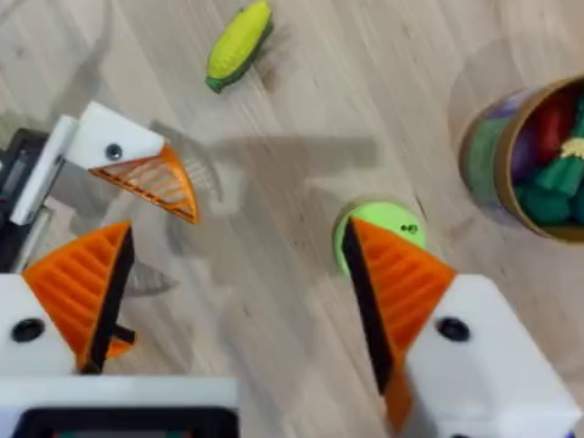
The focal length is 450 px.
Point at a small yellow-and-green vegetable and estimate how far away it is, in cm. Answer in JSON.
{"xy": [243, 35], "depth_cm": 40.9}
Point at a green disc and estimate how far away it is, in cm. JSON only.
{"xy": [385, 213], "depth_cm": 43.9}
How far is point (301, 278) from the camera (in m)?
0.471
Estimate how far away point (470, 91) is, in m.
0.440
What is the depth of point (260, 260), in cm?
46.9
